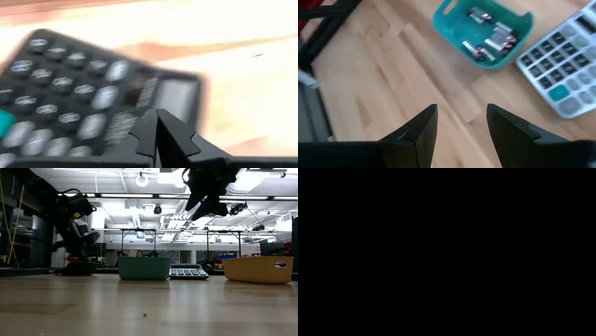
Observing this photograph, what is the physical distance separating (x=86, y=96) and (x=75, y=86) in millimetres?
13

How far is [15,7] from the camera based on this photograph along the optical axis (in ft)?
0.573

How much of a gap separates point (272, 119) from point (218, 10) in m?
0.128

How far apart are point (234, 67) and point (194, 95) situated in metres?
0.056

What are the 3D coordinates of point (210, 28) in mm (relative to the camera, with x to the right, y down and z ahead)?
(66, -60, 210)

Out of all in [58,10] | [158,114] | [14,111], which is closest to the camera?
[158,114]

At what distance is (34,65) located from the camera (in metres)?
0.160

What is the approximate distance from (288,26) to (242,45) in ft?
0.244

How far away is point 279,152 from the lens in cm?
17.7

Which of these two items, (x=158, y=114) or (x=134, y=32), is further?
(x=134, y=32)

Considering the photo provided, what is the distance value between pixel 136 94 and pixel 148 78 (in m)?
0.020

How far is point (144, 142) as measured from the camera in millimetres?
66

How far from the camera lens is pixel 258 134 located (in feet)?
0.587

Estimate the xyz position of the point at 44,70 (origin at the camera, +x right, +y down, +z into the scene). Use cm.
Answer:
(-9.0, -1.1, 16.1)

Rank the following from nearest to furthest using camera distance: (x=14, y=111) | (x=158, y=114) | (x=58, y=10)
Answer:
(x=158, y=114) → (x=14, y=111) → (x=58, y=10)

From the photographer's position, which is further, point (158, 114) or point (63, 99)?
point (63, 99)

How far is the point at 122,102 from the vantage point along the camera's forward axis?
16.4 centimetres

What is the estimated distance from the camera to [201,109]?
0.581ft

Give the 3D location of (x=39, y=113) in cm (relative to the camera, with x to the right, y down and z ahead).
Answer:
(-8.7, 2.3, 14.8)

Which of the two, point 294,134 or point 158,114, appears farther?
point 294,134

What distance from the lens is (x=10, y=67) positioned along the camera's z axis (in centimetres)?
15.5

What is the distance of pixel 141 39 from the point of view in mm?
190

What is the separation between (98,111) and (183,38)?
112 mm
